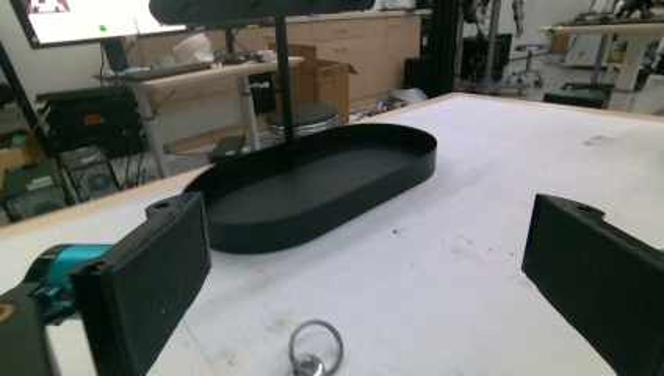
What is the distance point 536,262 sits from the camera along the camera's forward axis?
0.091m

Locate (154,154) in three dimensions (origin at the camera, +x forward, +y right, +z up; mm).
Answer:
(1687, -887, 169)

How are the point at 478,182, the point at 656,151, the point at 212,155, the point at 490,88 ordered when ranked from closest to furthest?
the point at 478,182 → the point at 656,151 → the point at 212,155 → the point at 490,88

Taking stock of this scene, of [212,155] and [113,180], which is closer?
[113,180]

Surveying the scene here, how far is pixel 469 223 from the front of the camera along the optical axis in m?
0.295

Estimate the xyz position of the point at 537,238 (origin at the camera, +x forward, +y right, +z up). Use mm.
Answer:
(90, 55, -14)

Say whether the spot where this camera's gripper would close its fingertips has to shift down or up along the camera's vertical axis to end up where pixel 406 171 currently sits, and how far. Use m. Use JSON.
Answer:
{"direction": "up", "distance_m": 0.024}

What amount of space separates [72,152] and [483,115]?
1697mm

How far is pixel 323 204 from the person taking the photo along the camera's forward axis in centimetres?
28.0

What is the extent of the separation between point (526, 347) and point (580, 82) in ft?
15.734

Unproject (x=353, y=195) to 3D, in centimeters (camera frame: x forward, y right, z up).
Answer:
(30.0, 1.8, -0.6)

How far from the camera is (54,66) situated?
2.343 metres

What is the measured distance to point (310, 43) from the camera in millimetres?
2796

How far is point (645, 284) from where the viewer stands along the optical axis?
6.0cm

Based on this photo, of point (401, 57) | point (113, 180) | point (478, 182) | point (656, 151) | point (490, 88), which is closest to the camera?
point (478, 182)

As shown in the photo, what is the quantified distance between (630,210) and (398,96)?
2.451 m

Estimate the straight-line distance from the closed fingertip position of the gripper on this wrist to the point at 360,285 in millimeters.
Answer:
134

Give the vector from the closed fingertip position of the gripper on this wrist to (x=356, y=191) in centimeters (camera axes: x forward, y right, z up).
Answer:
(18.9, 1.2, 0.4)

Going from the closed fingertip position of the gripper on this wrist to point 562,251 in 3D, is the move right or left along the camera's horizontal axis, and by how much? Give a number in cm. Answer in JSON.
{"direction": "right", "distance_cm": 4.5}

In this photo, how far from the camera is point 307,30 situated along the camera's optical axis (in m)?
2.744

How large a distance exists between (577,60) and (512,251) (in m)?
5.262

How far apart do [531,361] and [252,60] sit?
5.663 ft

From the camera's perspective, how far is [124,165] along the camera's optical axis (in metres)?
2.238

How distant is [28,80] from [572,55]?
5.587 meters

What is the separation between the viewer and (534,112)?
597 millimetres

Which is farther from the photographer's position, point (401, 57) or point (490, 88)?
point (490, 88)
